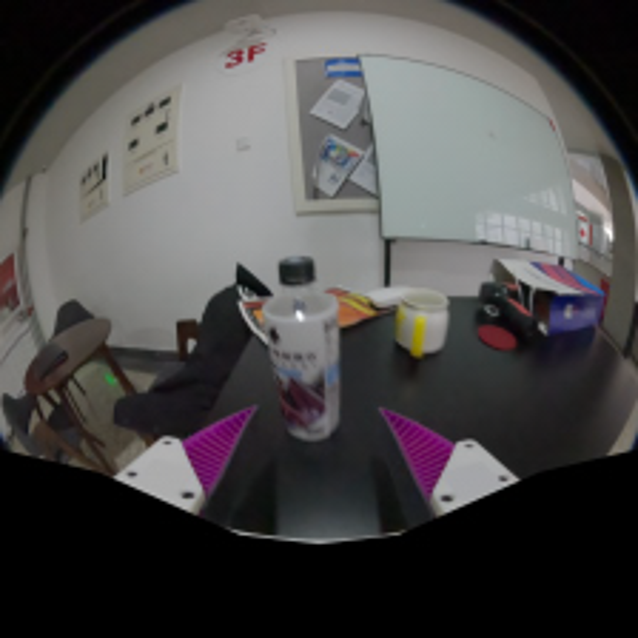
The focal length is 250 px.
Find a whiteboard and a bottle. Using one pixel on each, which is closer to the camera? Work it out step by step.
Whiteboard: pixel (459, 158), depth ~ 68.0 cm
Bottle: pixel (303, 323), depth ~ 19.0 cm
Compare the depths: 19.0 < 68.0
Closer: bottle
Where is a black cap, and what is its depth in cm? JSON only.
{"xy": [294, 272], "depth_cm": 18.6}
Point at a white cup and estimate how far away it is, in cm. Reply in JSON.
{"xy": [422, 314], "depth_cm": 35.6}
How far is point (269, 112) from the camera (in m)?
0.972
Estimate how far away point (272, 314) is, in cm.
19.8
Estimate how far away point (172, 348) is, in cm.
168.5
